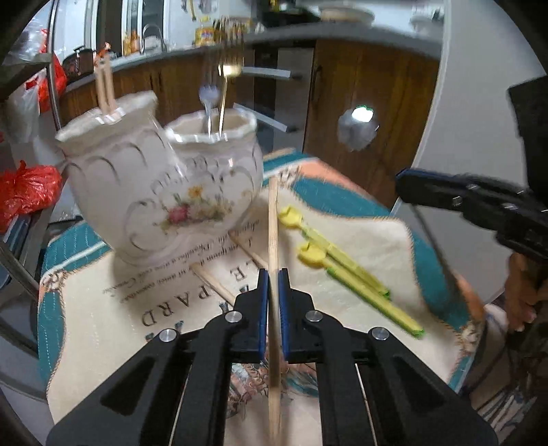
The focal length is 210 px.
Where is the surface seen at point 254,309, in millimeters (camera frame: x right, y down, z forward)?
(-7, 36, 85)

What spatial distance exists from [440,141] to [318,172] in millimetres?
230

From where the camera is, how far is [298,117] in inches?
26.73

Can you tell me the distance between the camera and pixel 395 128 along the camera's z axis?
0.398 metres

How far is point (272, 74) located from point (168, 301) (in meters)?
0.783

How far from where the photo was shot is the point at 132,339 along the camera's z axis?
115mm

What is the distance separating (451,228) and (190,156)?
41.4 cm

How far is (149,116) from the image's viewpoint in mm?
109

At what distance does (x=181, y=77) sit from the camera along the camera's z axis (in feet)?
3.558

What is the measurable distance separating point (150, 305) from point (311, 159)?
11.32 inches

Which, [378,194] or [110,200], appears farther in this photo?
[378,194]

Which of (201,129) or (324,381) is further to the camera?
(201,129)

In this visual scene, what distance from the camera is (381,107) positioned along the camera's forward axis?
1.327 ft

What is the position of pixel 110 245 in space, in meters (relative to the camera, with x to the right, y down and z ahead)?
(-0.136, 0.017, 0.140)

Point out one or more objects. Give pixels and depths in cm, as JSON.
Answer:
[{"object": "cloth", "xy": [360, 213], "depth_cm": 22.9}, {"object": "wooden chopstick", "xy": [273, 247], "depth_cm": 14.0}]

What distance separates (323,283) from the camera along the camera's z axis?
0.164 meters

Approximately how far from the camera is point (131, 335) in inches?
4.63

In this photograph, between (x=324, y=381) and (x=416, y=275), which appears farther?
(x=416, y=275)
